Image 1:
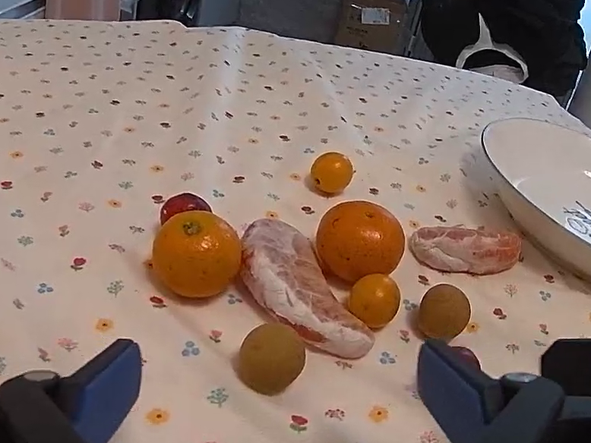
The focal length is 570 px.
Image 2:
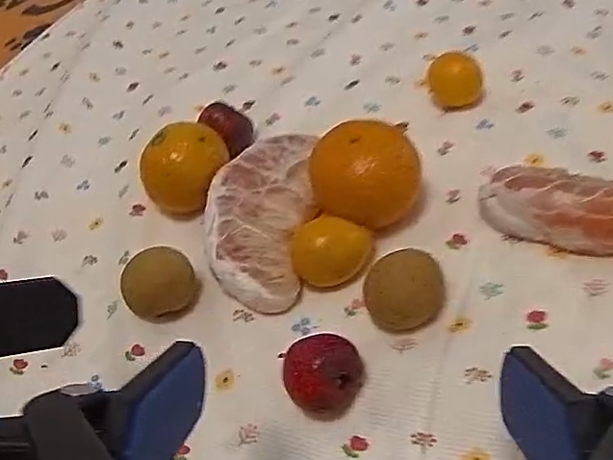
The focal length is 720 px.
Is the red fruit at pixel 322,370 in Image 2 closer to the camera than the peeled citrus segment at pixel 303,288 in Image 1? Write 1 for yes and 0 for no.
1
